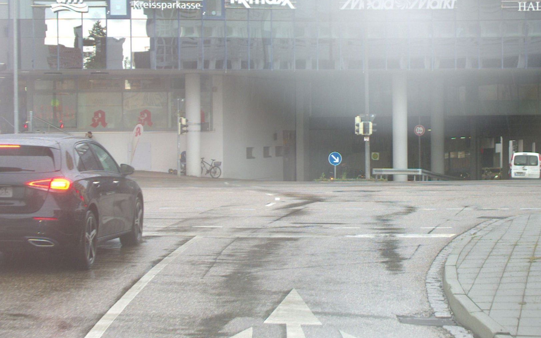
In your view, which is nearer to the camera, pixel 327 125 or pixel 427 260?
pixel 427 260

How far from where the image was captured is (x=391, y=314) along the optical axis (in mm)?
10005

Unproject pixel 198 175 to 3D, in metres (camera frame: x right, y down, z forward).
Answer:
(-3.70, 0.31, 58.89)

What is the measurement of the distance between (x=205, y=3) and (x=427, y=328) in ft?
161

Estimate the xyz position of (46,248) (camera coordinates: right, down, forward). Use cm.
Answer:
(-231, 82, 1177)

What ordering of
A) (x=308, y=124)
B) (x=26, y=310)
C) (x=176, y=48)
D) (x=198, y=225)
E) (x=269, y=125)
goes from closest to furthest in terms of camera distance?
(x=26, y=310) → (x=198, y=225) → (x=176, y=48) → (x=269, y=125) → (x=308, y=124)

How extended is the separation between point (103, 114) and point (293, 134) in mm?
14082

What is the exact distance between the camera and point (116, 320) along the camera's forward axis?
29.8 ft

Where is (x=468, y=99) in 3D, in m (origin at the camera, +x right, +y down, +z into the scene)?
(12.08, -4.22, 69.87)

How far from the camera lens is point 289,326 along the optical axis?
9.09 m

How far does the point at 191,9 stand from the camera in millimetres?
57512

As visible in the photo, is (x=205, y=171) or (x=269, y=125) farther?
(x=269, y=125)

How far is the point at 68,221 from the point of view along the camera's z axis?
456 inches

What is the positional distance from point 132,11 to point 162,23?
1.62 meters

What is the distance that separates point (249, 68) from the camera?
2305 inches

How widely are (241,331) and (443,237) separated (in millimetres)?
7585

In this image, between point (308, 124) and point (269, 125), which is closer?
point (269, 125)

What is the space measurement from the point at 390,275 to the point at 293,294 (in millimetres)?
2254

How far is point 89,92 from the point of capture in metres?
62.1

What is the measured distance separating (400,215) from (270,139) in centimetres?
4781

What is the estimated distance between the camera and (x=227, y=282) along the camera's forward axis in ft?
38.3

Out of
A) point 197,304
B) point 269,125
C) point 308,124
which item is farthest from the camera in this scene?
point 308,124

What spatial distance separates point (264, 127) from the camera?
2656 inches
